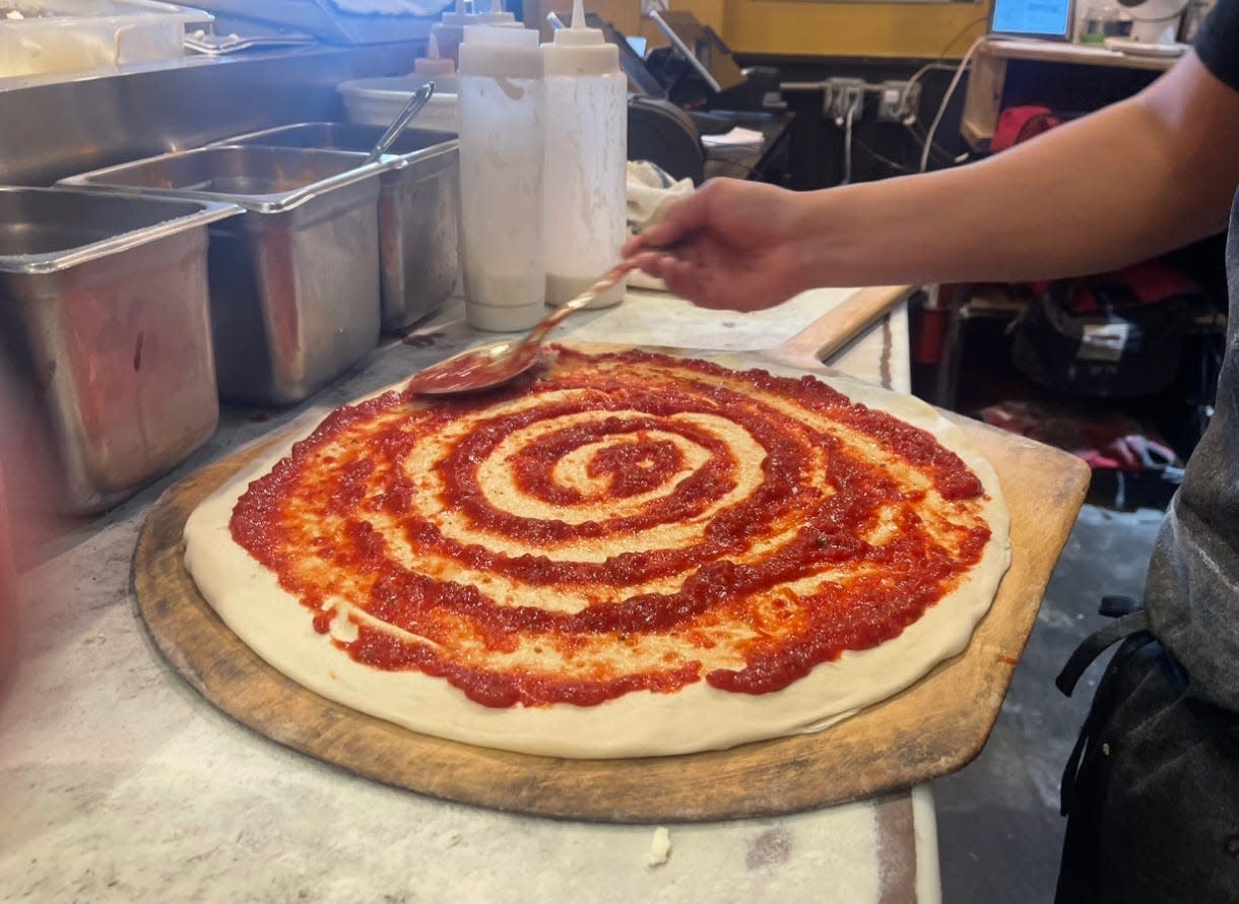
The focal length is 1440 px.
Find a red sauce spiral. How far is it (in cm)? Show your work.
Location: (614, 527)
Endpoints: (237, 540), (986, 527)
Apparent size = √((986 − 237)² + (540 − 527)²) = 749 px
Real size ≈ 41.1 cm
Distance = focal length × real size / apparent size = 1440 × 41.1 / 749 = 79.0 cm
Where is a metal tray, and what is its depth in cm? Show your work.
Location: (279, 260)
Endpoints: (217, 146), (338, 374)
Apparent size = √((338 − 217)² + (374 − 146)²) = 258 px
Real size ≈ 16.4 cm
Distance = focal length × real size / apparent size = 1440 × 16.4 / 258 = 91.5 cm
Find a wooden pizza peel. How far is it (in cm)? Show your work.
Location: (645, 785)
Endpoints: (206, 696), (1031, 629)
Apparent size = √((1031 − 206)² + (696 − 629)²) = 828 px
Real size ≈ 37.3 cm
Distance = focal length × real size / apparent size = 1440 × 37.3 / 828 = 64.9 cm
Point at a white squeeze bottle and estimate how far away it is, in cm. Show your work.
Location: (502, 176)
Endpoints: (500, 27), (505, 329)
Apparent size = √((505 − 500)² + (329 − 27)²) = 302 px
Real size ≈ 22.2 cm
Distance = focal length × real size / apparent size = 1440 × 22.2 / 302 = 105.9 cm
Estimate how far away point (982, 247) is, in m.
0.860
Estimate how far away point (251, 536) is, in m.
0.761
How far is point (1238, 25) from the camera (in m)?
0.725
